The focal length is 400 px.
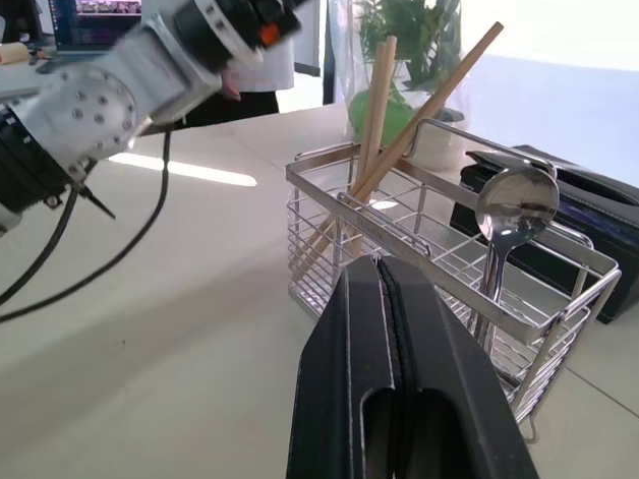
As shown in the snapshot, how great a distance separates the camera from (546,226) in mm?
241

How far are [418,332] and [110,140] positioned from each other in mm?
254

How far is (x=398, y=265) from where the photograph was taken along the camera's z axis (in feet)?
0.272

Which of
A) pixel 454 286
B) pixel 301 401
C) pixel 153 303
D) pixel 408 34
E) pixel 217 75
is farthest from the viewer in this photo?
pixel 408 34

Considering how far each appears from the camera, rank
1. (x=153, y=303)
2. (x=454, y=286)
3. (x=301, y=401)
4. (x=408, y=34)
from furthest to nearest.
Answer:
(x=408, y=34) → (x=153, y=303) → (x=454, y=286) → (x=301, y=401)

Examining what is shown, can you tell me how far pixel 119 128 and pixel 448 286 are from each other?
0.732ft

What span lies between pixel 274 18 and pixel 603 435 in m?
0.367

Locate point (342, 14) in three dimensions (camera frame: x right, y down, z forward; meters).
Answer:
(0.034, -0.335, 0.592)

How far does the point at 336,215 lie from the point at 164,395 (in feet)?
0.611

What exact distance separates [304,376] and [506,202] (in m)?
0.211

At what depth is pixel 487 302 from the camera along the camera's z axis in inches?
8.12

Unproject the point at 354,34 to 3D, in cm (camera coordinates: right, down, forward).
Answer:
(5.2, -30.5, 59.0)

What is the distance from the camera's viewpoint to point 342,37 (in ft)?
1.995

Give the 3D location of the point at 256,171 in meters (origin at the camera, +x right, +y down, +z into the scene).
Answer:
(-0.099, -0.108, 0.633)

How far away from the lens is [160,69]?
257mm

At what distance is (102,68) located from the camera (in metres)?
0.251

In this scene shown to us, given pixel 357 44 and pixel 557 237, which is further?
pixel 357 44

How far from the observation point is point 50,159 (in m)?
0.243

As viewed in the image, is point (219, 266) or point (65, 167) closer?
point (65, 167)

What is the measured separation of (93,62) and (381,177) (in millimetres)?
215

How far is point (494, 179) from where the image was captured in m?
0.235

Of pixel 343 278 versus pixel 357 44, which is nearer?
pixel 343 278

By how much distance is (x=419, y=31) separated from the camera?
55.2 centimetres
